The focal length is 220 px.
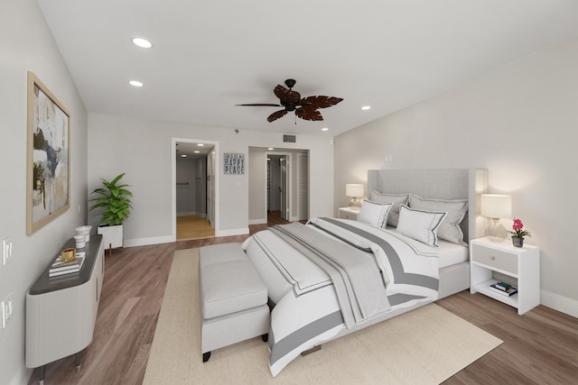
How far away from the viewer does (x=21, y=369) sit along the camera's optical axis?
1353mm

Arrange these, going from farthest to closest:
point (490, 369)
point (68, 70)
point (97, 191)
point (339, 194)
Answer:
point (339, 194), point (97, 191), point (68, 70), point (490, 369)

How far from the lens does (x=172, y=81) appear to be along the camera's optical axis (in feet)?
9.21

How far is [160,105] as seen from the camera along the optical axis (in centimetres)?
366

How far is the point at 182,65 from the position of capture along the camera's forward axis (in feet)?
7.97

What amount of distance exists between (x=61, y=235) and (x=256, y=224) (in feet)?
15.1

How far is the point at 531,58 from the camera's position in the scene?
2.35 metres

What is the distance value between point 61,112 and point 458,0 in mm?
3547

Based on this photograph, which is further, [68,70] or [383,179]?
[383,179]

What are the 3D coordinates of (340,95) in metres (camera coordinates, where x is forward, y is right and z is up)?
(3.24, 0.75, 1.41)

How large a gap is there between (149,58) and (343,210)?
4.09 meters

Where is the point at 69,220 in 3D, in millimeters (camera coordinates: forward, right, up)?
(2605, -2564, -326)

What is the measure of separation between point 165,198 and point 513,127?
219 inches

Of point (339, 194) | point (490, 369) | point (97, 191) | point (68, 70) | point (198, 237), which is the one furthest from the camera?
point (339, 194)

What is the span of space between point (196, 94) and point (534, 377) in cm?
433

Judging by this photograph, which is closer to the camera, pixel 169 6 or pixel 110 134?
pixel 169 6

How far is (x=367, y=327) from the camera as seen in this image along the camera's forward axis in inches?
79.0

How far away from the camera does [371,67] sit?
2496 mm

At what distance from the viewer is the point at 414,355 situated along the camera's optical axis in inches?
66.4

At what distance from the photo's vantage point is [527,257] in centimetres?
222

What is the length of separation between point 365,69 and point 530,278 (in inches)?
109

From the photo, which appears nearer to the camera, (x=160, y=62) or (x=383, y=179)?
(x=160, y=62)

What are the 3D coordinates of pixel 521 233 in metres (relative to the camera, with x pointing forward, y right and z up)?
(2.30, 2.39, -0.43)
